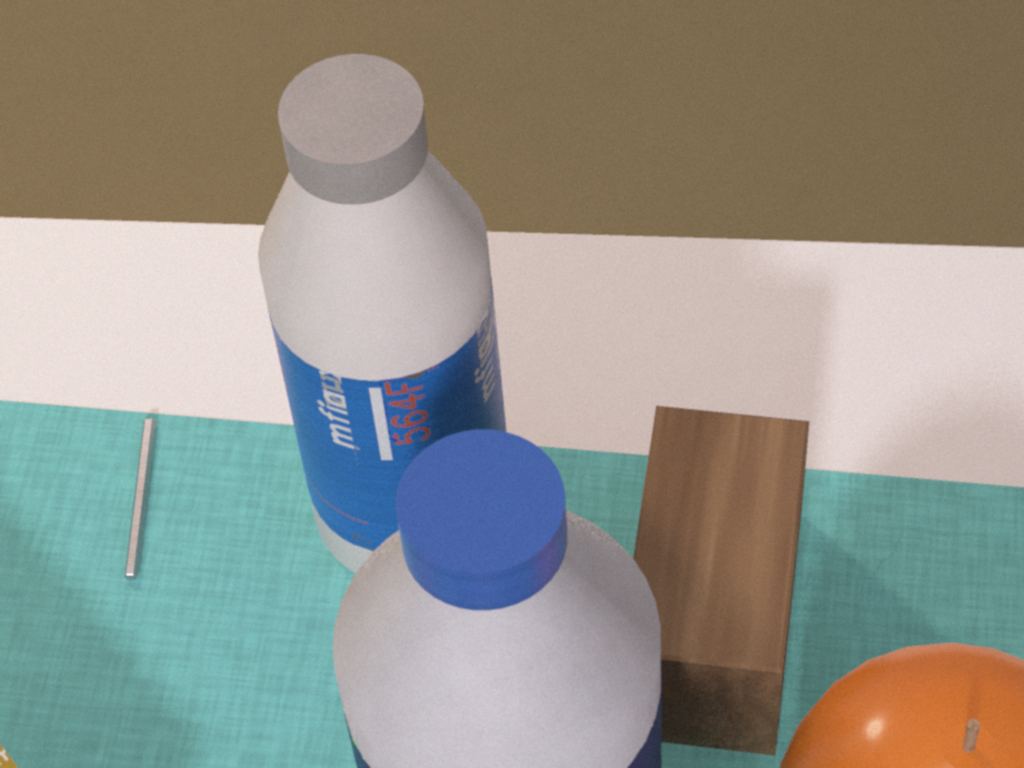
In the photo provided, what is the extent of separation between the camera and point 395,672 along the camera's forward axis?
1.472 feet

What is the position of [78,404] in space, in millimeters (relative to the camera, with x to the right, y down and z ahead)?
(-115, 5, 646)

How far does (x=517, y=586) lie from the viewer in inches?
16.75

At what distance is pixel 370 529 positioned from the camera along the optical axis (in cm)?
58.8

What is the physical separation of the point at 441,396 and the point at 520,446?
0.374 ft

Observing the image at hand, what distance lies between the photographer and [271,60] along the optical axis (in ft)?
5.507

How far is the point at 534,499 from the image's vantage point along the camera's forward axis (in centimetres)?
42.7

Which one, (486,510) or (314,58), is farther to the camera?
(314,58)

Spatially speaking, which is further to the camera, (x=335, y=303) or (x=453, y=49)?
(x=453, y=49)

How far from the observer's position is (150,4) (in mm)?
1715

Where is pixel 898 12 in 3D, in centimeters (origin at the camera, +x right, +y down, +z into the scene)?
(26.7, -25.6, 167.4)

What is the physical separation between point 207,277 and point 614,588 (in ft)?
0.805

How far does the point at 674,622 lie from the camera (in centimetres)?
55.0

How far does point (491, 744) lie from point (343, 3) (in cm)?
130.8

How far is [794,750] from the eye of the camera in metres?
0.522

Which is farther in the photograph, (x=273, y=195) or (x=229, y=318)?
(x=273, y=195)

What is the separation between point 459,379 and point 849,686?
11.0cm
